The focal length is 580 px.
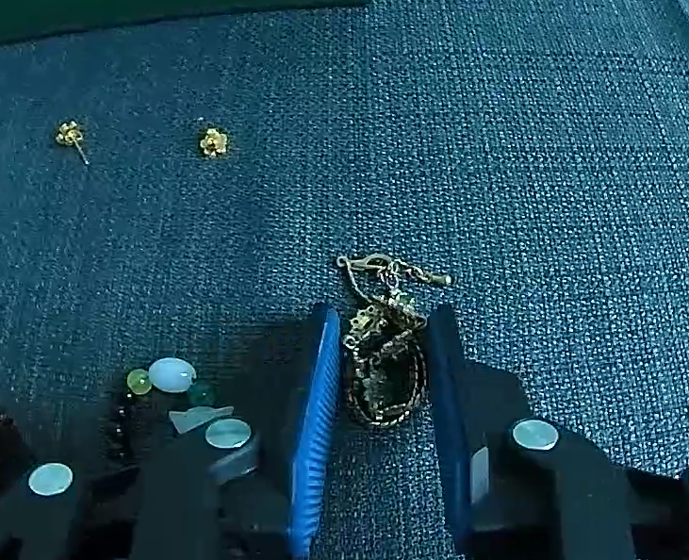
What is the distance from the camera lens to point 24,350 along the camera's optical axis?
0.444 ft

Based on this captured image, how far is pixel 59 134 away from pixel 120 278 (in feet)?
0.178

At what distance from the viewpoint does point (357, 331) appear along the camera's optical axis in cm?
13.1

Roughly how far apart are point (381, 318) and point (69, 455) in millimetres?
83

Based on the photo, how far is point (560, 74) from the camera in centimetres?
16.1

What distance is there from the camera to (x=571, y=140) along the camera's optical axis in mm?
151

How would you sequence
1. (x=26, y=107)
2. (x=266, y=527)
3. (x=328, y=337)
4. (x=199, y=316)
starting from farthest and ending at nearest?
(x=26, y=107) > (x=199, y=316) > (x=328, y=337) > (x=266, y=527)

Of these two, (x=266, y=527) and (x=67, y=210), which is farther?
(x=67, y=210)

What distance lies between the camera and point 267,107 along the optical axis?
0.526 ft

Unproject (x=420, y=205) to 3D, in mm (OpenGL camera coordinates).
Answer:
(19, 19, -146)

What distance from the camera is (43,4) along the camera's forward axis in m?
0.164

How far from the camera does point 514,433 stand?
0.250ft

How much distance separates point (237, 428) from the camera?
0.082 meters

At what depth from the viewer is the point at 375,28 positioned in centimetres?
17.1

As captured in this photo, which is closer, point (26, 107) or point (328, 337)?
point (328, 337)

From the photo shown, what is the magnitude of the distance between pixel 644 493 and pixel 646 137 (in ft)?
0.392

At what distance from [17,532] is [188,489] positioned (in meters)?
0.023

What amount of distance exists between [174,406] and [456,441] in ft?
0.242

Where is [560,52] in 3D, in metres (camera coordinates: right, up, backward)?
(0.068, 0.070, -0.164)

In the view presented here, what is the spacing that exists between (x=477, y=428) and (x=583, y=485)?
0.061 ft

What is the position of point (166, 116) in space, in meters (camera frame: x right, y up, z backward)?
(-0.053, 0.047, -0.161)

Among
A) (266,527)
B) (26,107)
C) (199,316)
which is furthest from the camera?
(26,107)

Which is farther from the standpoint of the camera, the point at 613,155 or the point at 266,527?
the point at 613,155
